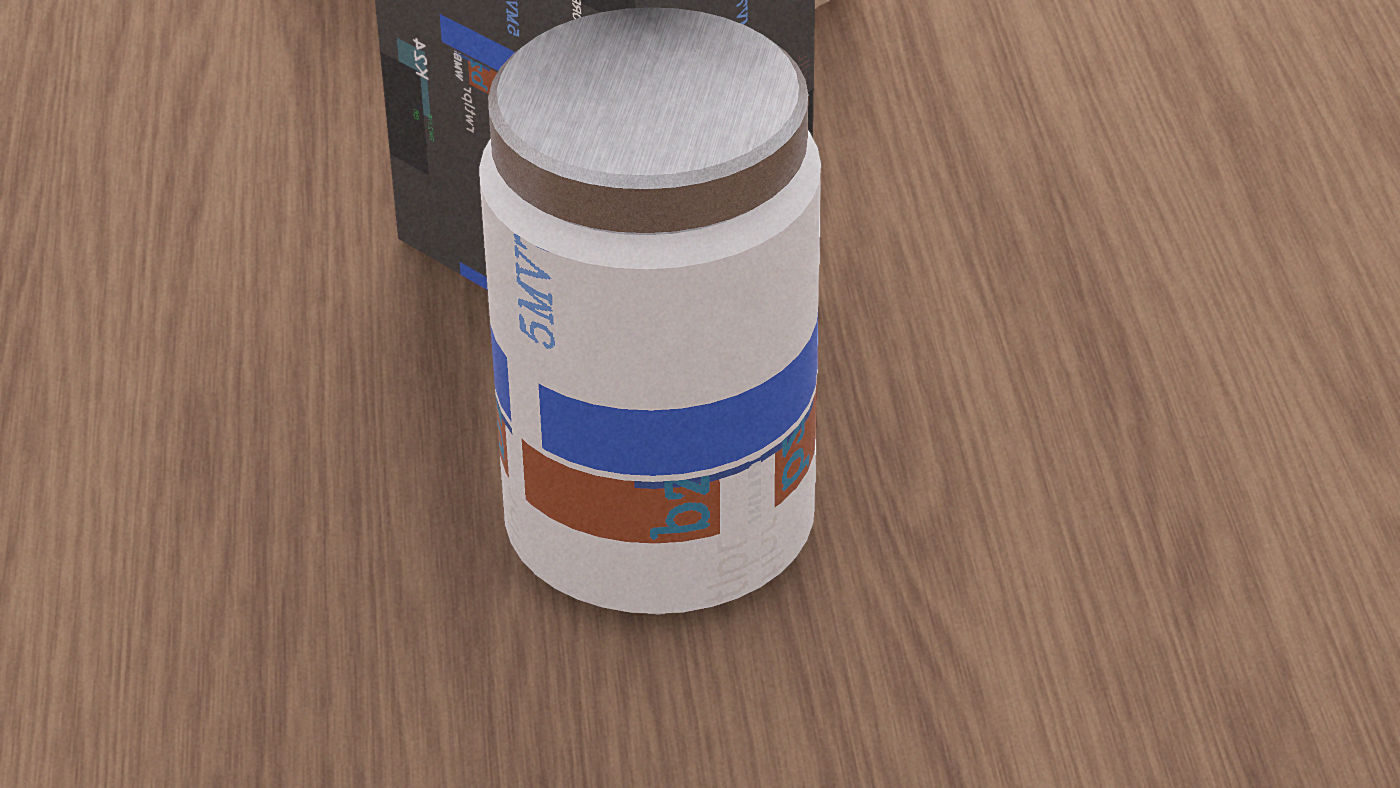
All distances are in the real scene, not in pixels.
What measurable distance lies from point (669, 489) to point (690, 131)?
83 millimetres

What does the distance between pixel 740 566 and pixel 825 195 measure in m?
0.167

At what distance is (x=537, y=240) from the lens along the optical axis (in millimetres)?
599

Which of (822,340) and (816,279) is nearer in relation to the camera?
(816,279)

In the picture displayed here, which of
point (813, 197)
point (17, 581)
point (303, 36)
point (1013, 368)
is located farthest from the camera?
point (303, 36)

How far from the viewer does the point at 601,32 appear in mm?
625

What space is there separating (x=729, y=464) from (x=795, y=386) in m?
0.023

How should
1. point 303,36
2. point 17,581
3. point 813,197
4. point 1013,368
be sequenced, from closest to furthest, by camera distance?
1. point 813,197
2. point 17,581
3. point 1013,368
4. point 303,36

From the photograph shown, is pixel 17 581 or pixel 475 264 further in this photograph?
pixel 475 264

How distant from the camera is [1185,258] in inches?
30.13

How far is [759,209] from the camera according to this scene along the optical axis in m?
0.601

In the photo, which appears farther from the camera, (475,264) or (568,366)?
(475,264)

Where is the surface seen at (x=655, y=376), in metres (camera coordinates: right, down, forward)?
(-0.009, -0.004, 0.611)

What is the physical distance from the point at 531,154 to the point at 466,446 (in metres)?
0.135

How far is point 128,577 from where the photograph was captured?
0.675m

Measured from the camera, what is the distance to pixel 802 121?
60.2cm

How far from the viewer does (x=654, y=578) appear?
0.648 meters

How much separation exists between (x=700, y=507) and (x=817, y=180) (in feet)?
0.254

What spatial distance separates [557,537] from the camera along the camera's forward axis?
65.0cm

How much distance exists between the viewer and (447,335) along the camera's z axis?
744 millimetres

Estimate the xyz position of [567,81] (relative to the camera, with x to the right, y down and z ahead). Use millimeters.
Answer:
(-28, -66, 611)

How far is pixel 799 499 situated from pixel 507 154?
11.4 cm

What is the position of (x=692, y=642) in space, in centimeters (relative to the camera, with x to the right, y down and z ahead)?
(-0.2, 5.6, 65.6)
